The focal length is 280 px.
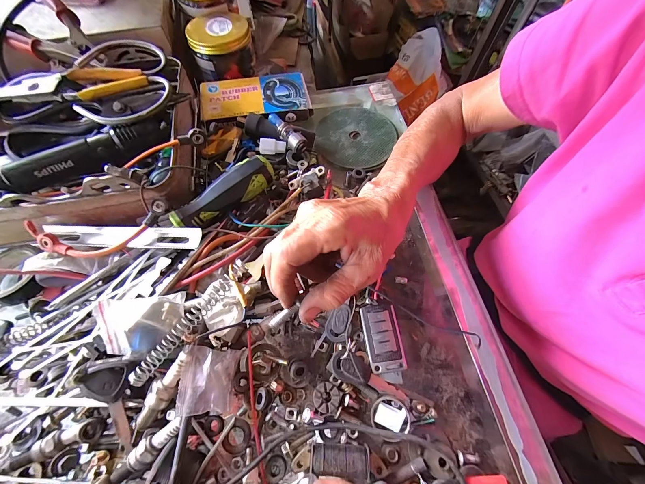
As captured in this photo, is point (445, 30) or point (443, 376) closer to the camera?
point (443, 376)

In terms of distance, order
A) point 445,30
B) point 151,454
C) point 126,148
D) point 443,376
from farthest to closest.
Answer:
1. point 445,30
2. point 126,148
3. point 443,376
4. point 151,454

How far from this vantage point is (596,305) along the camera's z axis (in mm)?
216

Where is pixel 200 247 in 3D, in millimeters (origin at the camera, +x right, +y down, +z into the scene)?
(-116, 5, 261)

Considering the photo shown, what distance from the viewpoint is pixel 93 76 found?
286 mm

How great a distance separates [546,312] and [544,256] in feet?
0.18

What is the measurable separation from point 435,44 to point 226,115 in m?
1.00

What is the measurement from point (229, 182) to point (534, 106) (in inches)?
11.07

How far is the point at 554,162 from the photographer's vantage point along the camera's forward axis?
0.822 feet

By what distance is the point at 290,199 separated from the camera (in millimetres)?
281

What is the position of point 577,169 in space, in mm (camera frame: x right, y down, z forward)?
(200, -57, 216)

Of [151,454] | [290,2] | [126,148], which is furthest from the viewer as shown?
[290,2]

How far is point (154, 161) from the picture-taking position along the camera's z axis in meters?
0.29

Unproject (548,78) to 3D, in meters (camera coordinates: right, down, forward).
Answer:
(0.179, -0.129, 0.218)

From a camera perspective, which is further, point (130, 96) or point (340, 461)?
point (130, 96)

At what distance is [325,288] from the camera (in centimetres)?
19.6

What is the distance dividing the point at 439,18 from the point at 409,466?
4.377 feet

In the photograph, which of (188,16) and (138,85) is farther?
(188,16)

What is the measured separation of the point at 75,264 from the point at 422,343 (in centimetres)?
32.2

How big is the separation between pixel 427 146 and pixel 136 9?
0.42m

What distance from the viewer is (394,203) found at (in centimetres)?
23.0

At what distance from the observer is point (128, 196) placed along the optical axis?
256 mm

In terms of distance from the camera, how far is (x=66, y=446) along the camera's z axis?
21.2 cm
